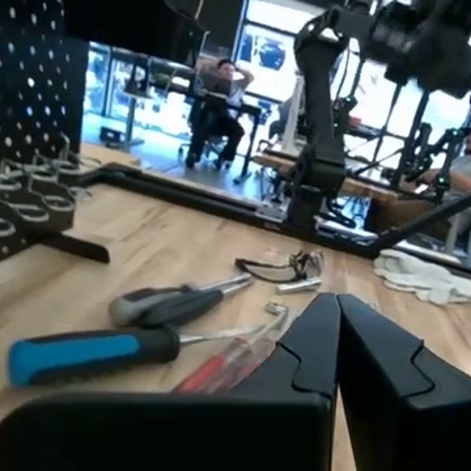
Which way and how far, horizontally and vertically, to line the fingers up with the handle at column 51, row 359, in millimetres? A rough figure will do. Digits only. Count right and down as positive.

[-182, +124]

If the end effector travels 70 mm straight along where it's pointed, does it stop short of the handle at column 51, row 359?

yep

